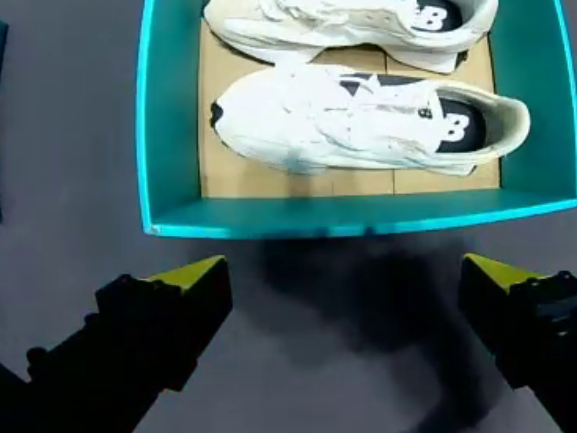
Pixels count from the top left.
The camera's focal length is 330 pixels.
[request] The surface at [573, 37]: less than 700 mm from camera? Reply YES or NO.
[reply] YES
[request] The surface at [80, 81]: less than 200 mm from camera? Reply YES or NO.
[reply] NO
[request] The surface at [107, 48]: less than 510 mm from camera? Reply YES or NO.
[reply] YES
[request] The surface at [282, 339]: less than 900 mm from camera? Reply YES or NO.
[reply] YES
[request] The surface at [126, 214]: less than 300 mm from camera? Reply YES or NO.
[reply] NO
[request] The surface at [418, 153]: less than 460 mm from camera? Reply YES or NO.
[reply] YES
